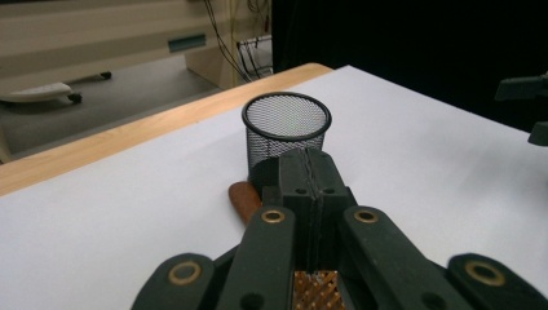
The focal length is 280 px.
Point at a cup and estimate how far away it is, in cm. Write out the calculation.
Pixel: (287, 127)
Edge pixels: (247, 155), (317, 99)
Apparent size = sqrt((317 - 247)^2 + (155 - 99)^2) = 90 px
True size: about 9.6 cm
Depth = focal length * true size / apparent size = 280 * 9.6 / 90 = 29.9 cm
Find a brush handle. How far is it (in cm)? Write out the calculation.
Pixel: (243, 198)
Edge pixels: (234, 207), (256, 194)
Apparent size = sqrt((256 - 234)^2 + (207 - 194)^2) = 26 px
True size: about 2.7 cm
Depth = focal length * true size / apparent size = 280 * 2.7 / 26 = 29.1 cm
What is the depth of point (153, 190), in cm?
32.2
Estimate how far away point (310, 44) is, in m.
1.320
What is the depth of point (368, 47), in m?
1.082
